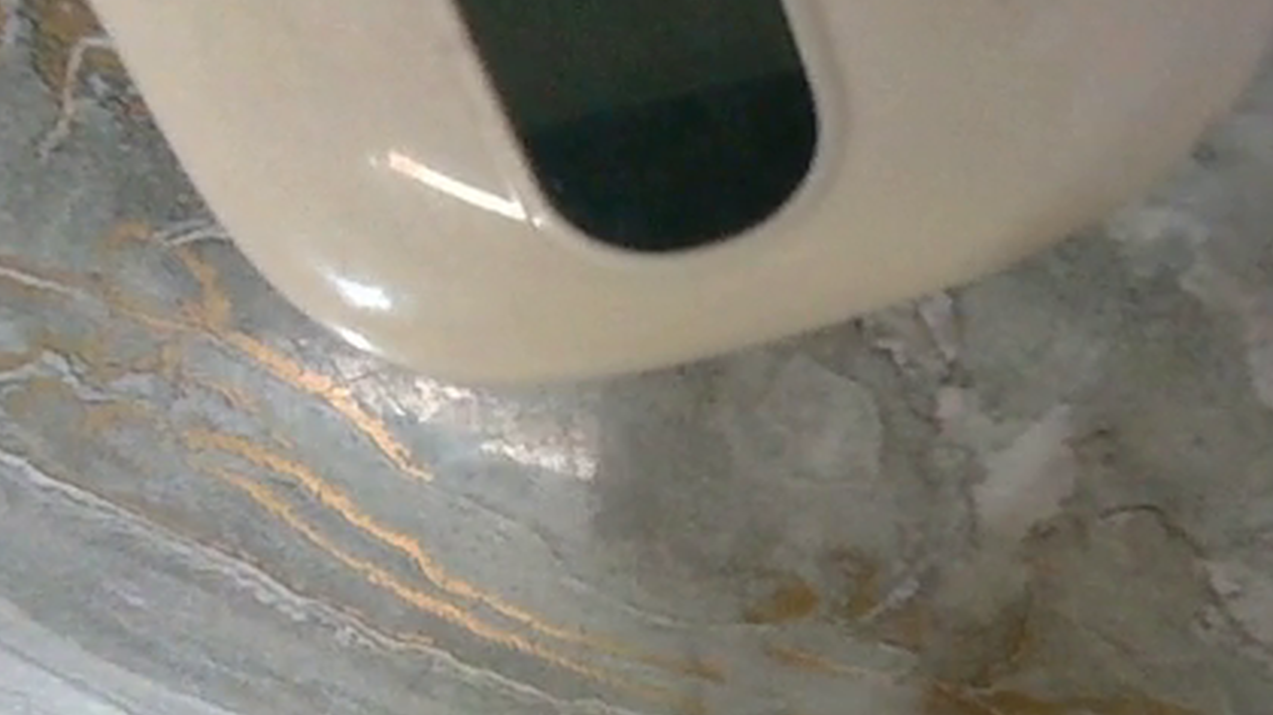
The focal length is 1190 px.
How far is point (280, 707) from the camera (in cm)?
9.9
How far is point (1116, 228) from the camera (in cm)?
6.9
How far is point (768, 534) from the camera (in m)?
0.083
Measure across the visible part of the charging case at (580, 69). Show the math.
Actual size ≈ 4.9 cm
Opposite edges: (128, 69), (1253, 69)
Size in pixels = 1253 − 128 = 1125 px
